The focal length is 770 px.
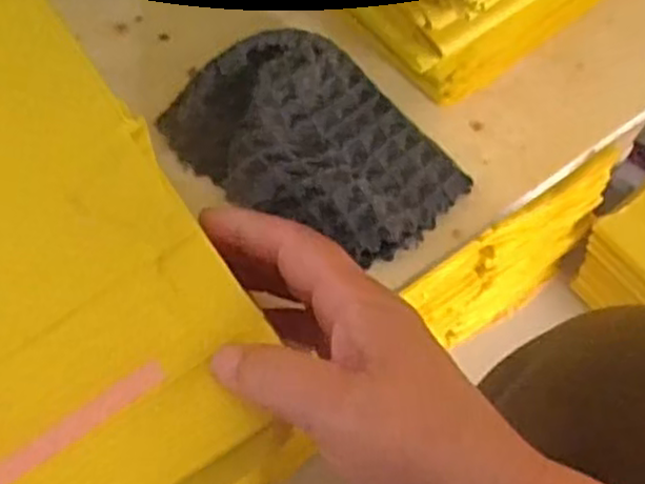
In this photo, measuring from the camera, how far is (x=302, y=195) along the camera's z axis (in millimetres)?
369

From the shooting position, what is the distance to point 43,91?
1.025 ft

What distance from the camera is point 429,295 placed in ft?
2.190

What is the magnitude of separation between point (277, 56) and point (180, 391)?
0.661ft

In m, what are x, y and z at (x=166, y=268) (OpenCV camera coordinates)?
(-0.057, 0.010, 0.282)

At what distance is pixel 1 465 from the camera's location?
0.839 ft

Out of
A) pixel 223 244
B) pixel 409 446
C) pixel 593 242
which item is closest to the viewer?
pixel 409 446

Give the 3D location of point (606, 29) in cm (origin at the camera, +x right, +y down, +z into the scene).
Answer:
(16.1, -12.0, 44.4)

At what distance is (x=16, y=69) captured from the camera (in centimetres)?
32.0

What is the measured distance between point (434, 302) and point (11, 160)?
0.446 metres

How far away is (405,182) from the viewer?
380 mm

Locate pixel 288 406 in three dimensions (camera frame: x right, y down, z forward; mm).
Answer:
(-11, 53, 246)

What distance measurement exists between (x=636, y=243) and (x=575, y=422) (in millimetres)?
511

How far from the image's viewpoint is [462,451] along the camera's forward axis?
0.239 m

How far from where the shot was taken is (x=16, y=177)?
0.986 feet

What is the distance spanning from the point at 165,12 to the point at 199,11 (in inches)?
0.78

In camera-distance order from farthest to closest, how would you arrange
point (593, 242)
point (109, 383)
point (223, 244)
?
1. point (593, 242)
2. point (223, 244)
3. point (109, 383)

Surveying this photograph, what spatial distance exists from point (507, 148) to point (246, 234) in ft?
0.568

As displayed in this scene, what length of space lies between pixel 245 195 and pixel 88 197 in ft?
0.313

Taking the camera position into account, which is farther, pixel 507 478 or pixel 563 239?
pixel 563 239

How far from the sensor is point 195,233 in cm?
28.8

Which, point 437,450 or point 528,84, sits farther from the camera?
point 528,84
